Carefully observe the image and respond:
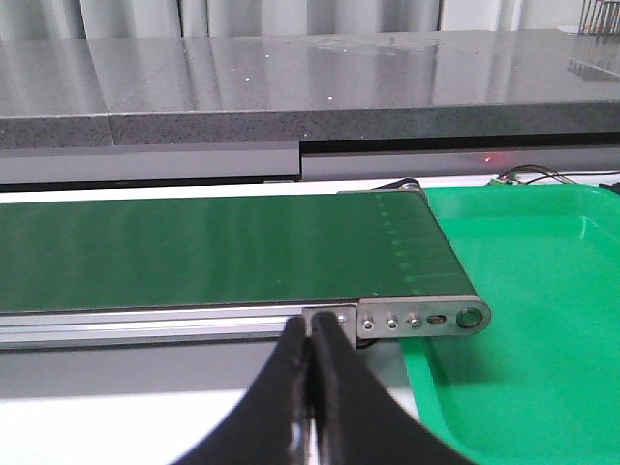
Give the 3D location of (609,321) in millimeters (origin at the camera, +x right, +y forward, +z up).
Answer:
(230, 365, -76)

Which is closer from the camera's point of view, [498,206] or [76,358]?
[76,358]

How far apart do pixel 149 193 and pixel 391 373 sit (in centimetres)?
38.8

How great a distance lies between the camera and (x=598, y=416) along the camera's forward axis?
291 mm

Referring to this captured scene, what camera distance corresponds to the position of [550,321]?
0.366 meters

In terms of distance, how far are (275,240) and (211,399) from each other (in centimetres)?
11.7

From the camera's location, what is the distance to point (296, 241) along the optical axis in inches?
13.86

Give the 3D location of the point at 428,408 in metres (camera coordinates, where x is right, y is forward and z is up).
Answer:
(0.069, 0.271, -0.106)

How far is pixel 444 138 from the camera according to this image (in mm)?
599

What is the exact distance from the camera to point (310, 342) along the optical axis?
0.319 ft

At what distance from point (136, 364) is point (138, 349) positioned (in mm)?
16

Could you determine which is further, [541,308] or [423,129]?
[423,129]

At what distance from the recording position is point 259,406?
0.076 meters

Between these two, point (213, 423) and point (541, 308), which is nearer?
point (213, 423)

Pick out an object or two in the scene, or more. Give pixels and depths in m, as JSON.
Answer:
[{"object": "green tray", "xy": [528, 310], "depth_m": 0.377}]

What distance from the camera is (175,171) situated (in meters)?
0.599

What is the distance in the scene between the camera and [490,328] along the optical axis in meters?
0.361

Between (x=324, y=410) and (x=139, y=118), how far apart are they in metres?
0.527
